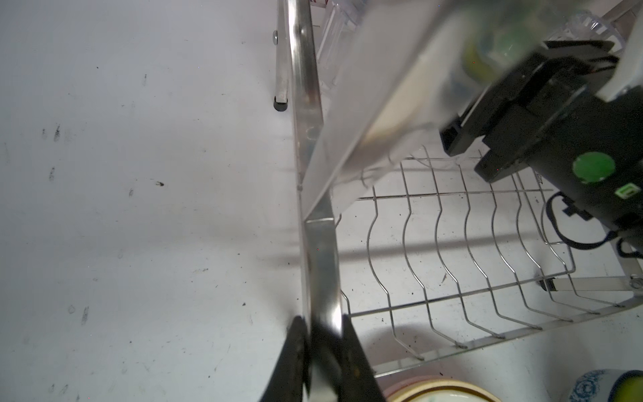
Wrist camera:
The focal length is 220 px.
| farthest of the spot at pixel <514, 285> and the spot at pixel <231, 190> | spot at pixel <514, 285> |
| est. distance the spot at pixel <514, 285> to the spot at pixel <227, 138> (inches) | 14.4 |
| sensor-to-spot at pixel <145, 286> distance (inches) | 7.5 |
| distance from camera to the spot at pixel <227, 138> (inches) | 9.5 |
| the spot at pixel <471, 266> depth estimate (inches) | 10.2 |
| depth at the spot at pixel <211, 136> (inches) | 9.4 |
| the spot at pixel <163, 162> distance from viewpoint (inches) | 8.7 |
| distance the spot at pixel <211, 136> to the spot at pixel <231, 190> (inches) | 2.4 |
